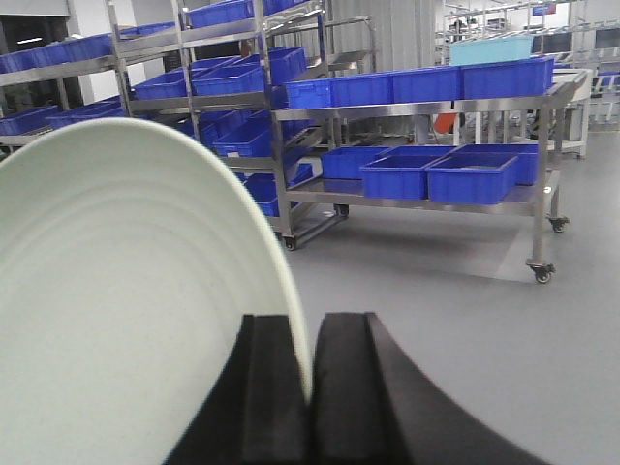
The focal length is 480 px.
Q: How far is the point at <386, 273> to the point at <460, 251> in feet?
A: approx. 1.5 feet
Q: Depth difference? the point at <346, 224> vs. the point at <483, 186>. [feet]
A: approx. 3.5 feet
Q: Camera-to-point at <548, 116> range in feet?
A: approx. 6.9 feet
Q: Of the point at <386, 273> and the point at <24, 161>, which sits deeper in the scene?
A: the point at <386, 273>
Q: Estimate the distance that separates the point at <548, 116> and the point at <340, 301>. [feet]
A: approx. 4.0 feet
Q: I'm trying to figure out if the point at <340, 301> or the point at <460, 251> is closer to the camera. Which?
A: the point at <340, 301>
Q: If you stretched a string from the point at <483, 186> straight to the point at <24, 161>, how long would it be in feet?
A: approx. 7.1 feet
